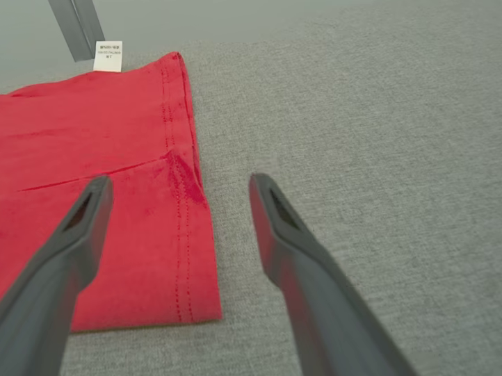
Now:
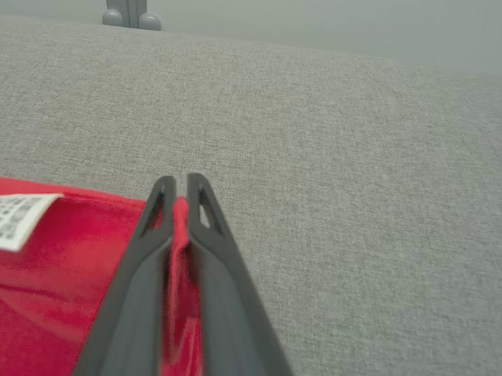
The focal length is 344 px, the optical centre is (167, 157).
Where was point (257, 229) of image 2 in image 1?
[264, 131]
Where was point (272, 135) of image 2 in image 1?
[251, 76]
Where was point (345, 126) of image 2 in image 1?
[302, 55]
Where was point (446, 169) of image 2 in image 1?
[387, 55]
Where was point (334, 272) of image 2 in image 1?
[332, 137]
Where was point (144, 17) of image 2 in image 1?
hidden
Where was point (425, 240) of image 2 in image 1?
[390, 99]
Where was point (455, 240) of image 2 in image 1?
[411, 92]
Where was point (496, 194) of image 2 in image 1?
[431, 58]
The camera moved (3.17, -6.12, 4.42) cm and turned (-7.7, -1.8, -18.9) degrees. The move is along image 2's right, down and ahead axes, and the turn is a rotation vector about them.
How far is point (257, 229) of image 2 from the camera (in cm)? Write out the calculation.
Same point in image 1: (264, 131)
Lens distortion: small
Without the rotation = (264, 131) rotated by (7.7, 1.8, 18.9) degrees = (288, 120)
Disparity in y = 120 − 229 = -109 px
Pixels from centre = 120 − 157 = -37 px
Depth = (focal length × move down − pixels from centre × move ahead) / disparity = (344 × (-6.12) − (-37) × 4.42) / (-109) = (-2105.28 − (-163.54)) / (-109) = -1941.74 / (-109) = 17.8 cm
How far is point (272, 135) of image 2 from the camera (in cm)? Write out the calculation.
Same point in image 1: (251, 76)
Lens distortion: small
Without the rotation = (251, 76) rotated by (7.7, 1.8, 18.9) degrees = (296, 61)
Disparity in y = 61 − 135 = -74 px
Pixels from centre = 61 − 157 = -96 px
Depth = (focal length × move down − pixels from centre × move ahead) / disparity = (344 × (-6.12) − (-96) × 4.42) / (-74) = (-2105.28 − (-424.32)) / (-74) = -1680.96 / (-74) = 22.7 cm
